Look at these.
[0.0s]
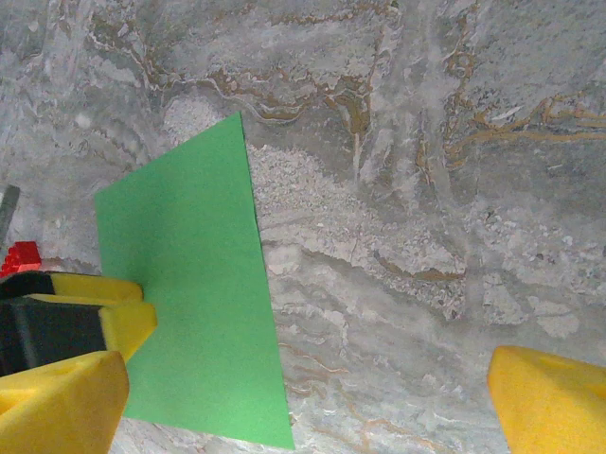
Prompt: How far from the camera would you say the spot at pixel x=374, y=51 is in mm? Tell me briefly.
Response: The camera is 170 mm from the spot at pixel x=374, y=51.

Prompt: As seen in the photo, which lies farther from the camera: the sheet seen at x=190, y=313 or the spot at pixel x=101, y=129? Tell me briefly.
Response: The spot at pixel x=101, y=129 is further away.

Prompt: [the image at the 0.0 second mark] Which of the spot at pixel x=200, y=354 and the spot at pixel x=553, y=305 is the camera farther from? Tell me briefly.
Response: The more distant is the spot at pixel x=200, y=354.

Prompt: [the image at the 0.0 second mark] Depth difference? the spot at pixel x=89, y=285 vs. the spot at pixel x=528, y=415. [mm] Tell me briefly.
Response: 191 mm, approximately.

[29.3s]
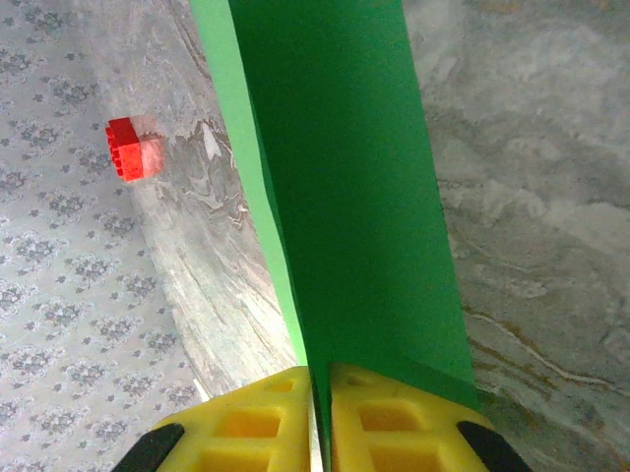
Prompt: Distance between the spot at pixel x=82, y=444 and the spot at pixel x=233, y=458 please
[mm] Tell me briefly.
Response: Somewhere around 777 mm.

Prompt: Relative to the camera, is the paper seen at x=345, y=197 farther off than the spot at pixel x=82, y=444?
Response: Nope

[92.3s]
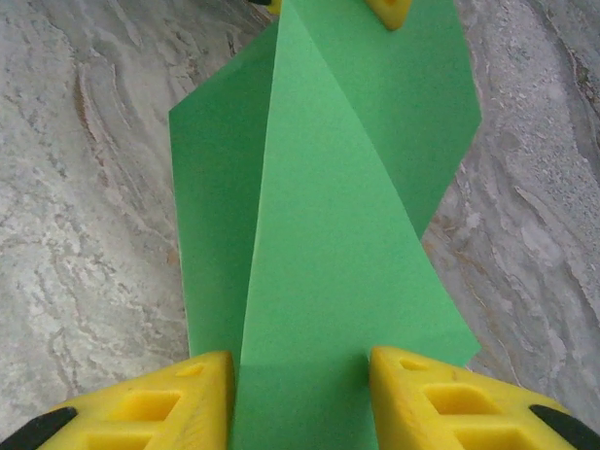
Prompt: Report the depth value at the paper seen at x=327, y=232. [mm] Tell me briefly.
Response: Somewhere near 85 mm.

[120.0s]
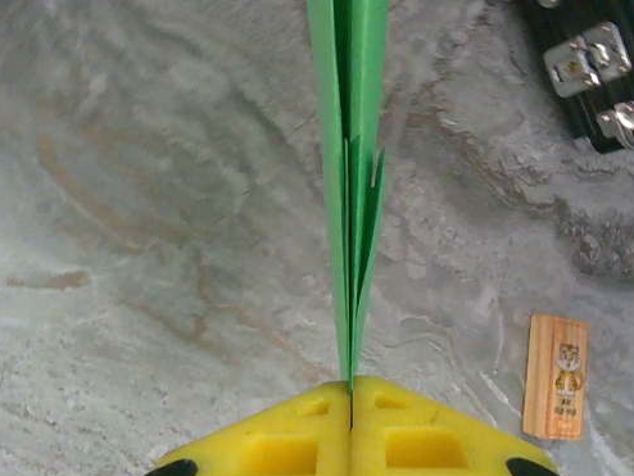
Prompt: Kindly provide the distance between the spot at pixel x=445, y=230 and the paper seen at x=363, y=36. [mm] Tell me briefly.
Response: I get 172 mm.

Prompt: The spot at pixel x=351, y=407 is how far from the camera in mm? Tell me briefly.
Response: 80 mm, roughly.

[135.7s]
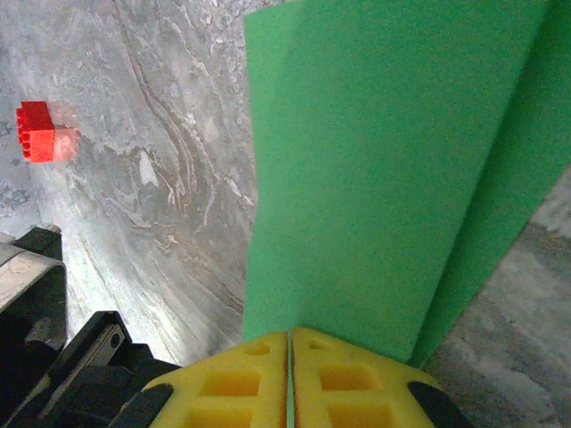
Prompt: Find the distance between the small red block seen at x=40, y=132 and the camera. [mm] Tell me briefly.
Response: Maybe 323 mm.

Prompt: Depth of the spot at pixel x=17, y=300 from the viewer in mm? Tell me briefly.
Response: Estimated at 90 mm.

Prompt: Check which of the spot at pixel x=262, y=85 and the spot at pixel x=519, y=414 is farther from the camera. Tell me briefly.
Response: I think the spot at pixel x=262, y=85.

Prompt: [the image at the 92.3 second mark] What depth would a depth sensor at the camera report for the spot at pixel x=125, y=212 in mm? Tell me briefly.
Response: Around 113 mm.

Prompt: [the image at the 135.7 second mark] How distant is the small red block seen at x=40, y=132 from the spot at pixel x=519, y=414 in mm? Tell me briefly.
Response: About 394 mm, straight-line.

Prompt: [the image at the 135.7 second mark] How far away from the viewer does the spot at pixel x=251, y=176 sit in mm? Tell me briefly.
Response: It's roughly 109 mm from the lens.

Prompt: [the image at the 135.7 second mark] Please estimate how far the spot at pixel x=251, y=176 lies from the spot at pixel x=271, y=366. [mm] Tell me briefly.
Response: Best guess: 58 mm.

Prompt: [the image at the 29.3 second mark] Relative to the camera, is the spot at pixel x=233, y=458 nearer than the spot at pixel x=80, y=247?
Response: Yep

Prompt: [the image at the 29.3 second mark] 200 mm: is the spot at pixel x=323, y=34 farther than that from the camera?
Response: Nope

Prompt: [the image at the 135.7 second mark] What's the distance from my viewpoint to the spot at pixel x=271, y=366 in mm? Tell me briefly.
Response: Somewhere near 70 mm.

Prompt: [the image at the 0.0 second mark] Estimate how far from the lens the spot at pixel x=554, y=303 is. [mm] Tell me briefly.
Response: About 130 mm from the camera.

